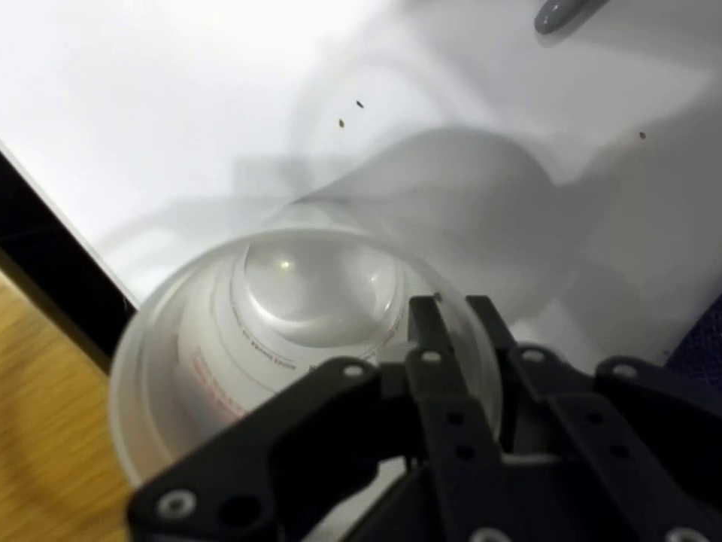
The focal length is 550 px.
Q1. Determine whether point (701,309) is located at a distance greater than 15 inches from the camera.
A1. no

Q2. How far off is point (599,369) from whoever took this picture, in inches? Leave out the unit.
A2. 4.9

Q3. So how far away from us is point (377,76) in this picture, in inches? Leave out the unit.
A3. 8.5

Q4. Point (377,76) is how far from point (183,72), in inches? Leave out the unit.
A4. 2.9

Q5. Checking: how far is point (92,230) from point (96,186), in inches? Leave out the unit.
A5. 0.7

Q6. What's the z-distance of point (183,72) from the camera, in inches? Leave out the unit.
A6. 8.3

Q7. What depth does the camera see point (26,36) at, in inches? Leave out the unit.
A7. 8.0

